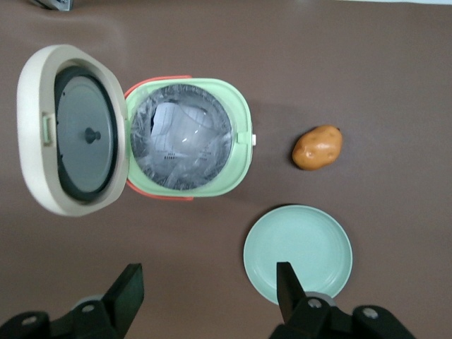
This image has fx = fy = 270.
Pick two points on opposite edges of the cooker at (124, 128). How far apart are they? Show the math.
Actual size ≈ 24.7 cm
Endpoints: (17, 131), (251, 125)
Apparent size = sqrt((251 - 17)^2 + (131 - 125)^2) = 234 px
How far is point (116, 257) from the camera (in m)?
0.58
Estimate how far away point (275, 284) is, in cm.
52.7
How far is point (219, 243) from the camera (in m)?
0.55
